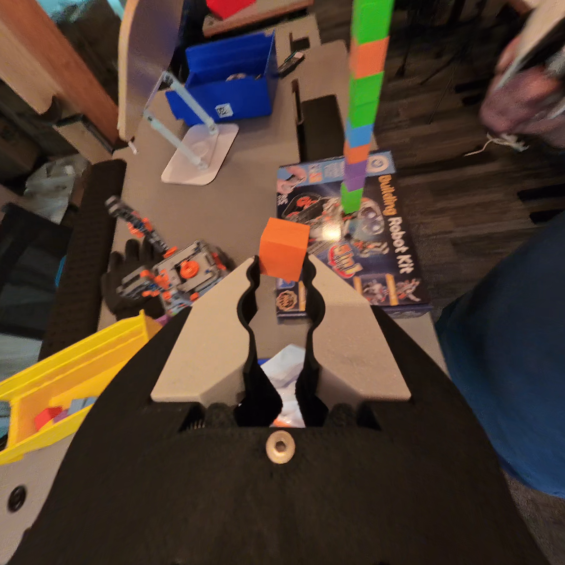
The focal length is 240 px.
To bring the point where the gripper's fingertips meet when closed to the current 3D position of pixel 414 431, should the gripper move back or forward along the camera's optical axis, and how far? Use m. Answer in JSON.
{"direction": "back", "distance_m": 0.096}

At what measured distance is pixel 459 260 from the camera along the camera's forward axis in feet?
4.83

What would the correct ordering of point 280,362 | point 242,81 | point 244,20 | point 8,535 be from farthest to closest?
point 244,20
point 242,81
point 8,535
point 280,362

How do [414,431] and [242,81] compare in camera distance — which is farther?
[242,81]

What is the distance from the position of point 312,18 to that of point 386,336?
2251 millimetres

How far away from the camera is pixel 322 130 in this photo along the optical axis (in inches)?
23.69

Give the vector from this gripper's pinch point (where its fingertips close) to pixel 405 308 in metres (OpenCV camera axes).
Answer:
(0.174, 0.053, 0.186)

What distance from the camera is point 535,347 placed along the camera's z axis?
1.058ft

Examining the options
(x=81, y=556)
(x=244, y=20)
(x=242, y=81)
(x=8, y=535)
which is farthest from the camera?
(x=244, y=20)

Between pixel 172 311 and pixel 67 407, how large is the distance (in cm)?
30.3

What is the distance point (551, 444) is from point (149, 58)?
34.29 inches

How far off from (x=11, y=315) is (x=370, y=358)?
1.21 m

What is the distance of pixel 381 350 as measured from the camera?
7.5 centimetres

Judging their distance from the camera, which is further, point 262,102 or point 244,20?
point 244,20

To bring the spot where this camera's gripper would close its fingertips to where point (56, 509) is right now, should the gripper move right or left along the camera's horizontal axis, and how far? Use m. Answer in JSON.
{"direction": "left", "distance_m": 0.042}

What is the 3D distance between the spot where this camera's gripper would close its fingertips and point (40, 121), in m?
1.09

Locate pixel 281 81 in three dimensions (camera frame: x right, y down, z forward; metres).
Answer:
(-0.004, -0.619, 0.729)

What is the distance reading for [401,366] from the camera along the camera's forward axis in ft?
0.23

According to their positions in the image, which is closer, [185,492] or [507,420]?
[185,492]

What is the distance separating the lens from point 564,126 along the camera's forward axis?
0.874ft

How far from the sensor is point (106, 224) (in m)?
0.59

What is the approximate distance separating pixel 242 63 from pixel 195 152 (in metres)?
0.34

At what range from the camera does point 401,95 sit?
218.0cm

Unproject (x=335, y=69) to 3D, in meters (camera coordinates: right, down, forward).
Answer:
(0.155, -0.627, 0.697)

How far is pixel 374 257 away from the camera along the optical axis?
37.3 cm

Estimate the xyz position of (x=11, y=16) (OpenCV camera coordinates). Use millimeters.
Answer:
(-725, -710, 633)

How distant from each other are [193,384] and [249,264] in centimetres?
6.8
